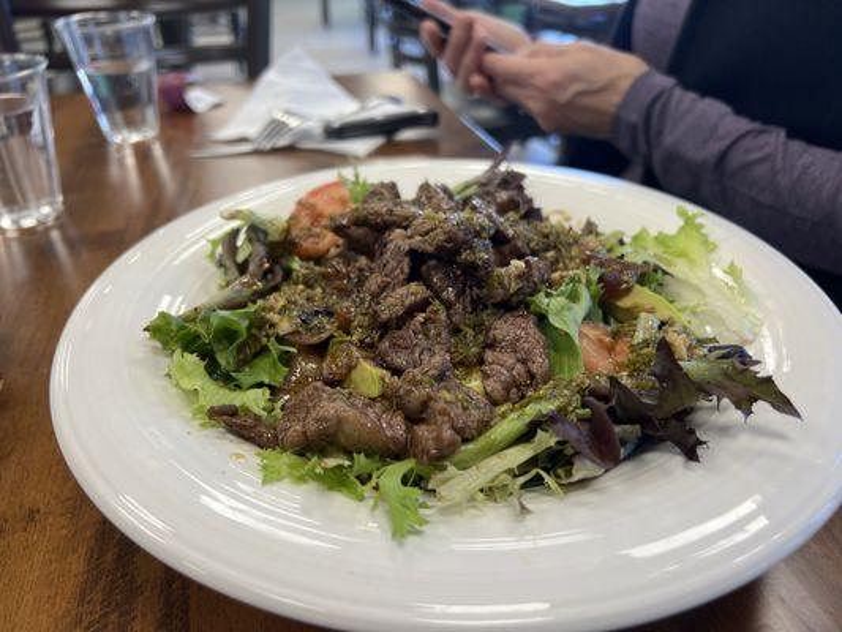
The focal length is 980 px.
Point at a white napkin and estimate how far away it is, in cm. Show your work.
Location: (299, 100)
Opposite edges: (248, 95), (398, 108)
Span in the image = sqrt((398 - 248)**2 + (108 - 95)**2) = 151 px
Real span ~ 13.1 cm
Depth = focal length * real span / span in the image = 980 * 13.1 / 151 = 85.0 cm
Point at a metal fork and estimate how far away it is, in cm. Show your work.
Location: (259, 141)
Opposite edges: (193, 157), (304, 120)
Span in the image = sqrt((304 - 193)**2 + (157 - 120)**2) = 117 px
Real span ~ 9.4 cm
Depth = focal length * real span / span in the image = 980 * 9.4 / 117 = 78.7 cm
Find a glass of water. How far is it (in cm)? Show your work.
Location: (116, 70)
Opposite edges: (97, 13), (139, 139)
Span in the image = sqrt((139 - 97)**2 + (139 - 13)**2) = 133 px
Real span ~ 10.9 cm
Depth = focal length * real span / span in the image = 980 * 10.9 / 133 = 80.3 cm
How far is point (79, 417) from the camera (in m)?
0.47
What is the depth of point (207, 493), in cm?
44.7
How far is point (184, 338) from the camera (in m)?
0.52
